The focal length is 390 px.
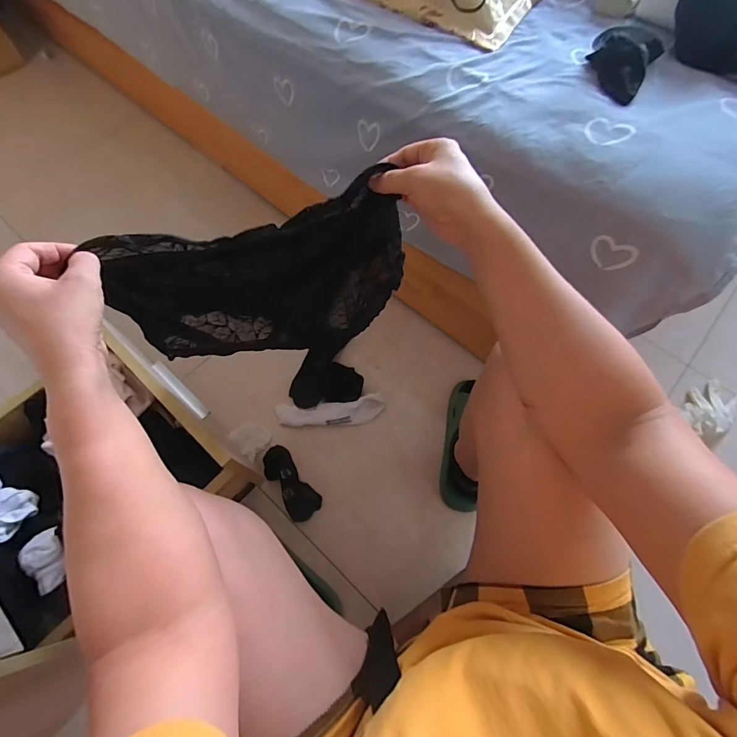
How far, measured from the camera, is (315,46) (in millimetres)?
560

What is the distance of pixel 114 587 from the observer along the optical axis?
0.250 meters

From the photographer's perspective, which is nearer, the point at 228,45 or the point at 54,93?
the point at 228,45

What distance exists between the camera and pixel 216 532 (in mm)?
336

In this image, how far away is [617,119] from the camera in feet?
1.460

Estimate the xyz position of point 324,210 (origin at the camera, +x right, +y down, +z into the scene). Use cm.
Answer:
(-4.3, -15.6, 38.4)

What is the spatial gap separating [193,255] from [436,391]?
1.917 feet

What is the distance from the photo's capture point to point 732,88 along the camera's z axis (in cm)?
47.8

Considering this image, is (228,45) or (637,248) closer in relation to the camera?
(637,248)

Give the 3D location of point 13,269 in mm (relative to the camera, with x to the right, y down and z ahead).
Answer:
(-259, -72, 284)

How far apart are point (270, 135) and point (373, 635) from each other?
85.2 centimetres

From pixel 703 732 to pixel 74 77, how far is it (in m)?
1.733

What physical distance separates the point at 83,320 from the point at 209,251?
0.144m

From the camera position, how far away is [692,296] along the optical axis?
421 mm

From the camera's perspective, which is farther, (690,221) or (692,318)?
(692,318)

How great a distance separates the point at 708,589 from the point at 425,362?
0.662m

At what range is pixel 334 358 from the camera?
84.6 cm

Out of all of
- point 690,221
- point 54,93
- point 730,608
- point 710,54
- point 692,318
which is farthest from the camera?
point 54,93

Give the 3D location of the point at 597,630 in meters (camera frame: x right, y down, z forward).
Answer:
(0.215, 0.246, 0.364)

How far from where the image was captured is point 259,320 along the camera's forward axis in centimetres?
51.6

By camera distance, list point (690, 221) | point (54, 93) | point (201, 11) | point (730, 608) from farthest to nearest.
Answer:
point (54, 93)
point (201, 11)
point (690, 221)
point (730, 608)

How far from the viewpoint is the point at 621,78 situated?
0.464 m

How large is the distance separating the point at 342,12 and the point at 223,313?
1.558ft
